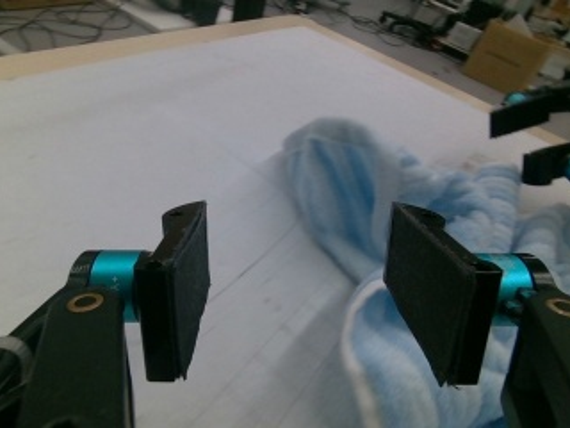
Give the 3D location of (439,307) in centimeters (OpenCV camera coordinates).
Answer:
(3.1, 1.9, 8.0)

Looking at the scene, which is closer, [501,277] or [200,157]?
[501,277]

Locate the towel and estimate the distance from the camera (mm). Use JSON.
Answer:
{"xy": [346, 170], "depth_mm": 229}

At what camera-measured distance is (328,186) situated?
9.09 inches

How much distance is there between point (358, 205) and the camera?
22.7 cm

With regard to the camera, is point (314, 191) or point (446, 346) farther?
point (314, 191)

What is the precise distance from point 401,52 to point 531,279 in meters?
3.164

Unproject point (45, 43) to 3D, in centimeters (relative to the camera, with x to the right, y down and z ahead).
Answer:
(-104.1, -74.0, 160.3)

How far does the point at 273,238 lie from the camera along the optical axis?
221 millimetres

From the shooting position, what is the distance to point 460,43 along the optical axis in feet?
9.893

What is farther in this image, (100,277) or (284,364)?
(284,364)

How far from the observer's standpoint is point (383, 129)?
364 millimetres

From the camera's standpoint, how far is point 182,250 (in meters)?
0.077

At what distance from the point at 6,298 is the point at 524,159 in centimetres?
28.6

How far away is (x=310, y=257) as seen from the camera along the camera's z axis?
21.7cm

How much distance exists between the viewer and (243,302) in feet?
0.603

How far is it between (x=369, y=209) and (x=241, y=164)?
0.306 feet

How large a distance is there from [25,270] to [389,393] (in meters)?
0.158
